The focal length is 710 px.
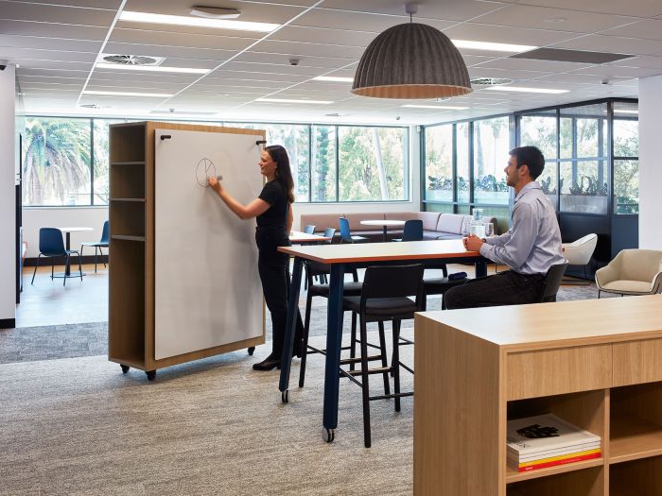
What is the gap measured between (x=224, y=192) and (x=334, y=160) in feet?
33.1

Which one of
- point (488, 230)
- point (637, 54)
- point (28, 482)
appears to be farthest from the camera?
point (637, 54)

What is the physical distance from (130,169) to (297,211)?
9.46 metres

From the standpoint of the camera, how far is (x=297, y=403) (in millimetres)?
4635

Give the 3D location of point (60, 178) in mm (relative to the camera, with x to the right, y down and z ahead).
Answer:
(-5099, -1317, 13478)

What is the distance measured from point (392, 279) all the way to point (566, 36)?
11.8ft

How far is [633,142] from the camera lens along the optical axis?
10.7 m

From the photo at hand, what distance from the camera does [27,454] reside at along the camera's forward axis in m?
3.79

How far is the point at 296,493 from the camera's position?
10.7 ft

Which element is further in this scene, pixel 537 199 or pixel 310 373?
pixel 310 373

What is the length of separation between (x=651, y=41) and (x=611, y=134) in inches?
163

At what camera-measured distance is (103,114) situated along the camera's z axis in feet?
43.6

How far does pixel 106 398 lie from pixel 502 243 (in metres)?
2.81

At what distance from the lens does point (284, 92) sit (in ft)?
33.3

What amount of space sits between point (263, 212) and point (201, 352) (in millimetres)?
1188

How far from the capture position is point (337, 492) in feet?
10.8

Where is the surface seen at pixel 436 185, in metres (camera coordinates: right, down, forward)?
(2.26, -1.34, 15.28)

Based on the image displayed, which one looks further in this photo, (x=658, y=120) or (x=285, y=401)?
(x=658, y=120)

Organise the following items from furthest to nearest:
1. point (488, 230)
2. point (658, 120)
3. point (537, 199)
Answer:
1. point (658, 120)
2. point (488, 230)
3. point (537, 199)

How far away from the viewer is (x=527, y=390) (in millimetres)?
2215

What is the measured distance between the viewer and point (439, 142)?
15.1m

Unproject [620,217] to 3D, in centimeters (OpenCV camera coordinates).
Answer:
(433, -45, 1062)

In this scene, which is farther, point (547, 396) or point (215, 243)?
point (215, 243)
